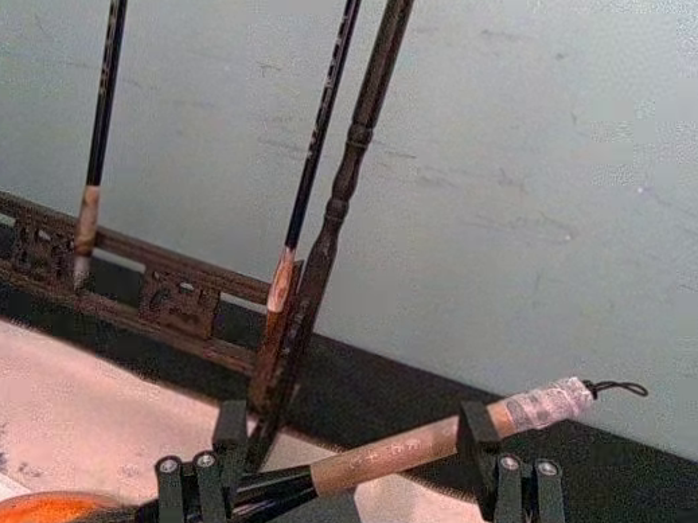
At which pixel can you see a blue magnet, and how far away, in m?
not in the image
Can you tell how far the surface at (269, 160) is from the camera, in m?
0.465
At which pixel can you see a brush, and how far away, in m?
(373, 456), 0.210 m
Based on this photo, what's the distance between the surface at (529, 288) and the surface at (495, 261), in m?
0.037
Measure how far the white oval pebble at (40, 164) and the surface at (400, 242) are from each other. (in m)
not in this picture
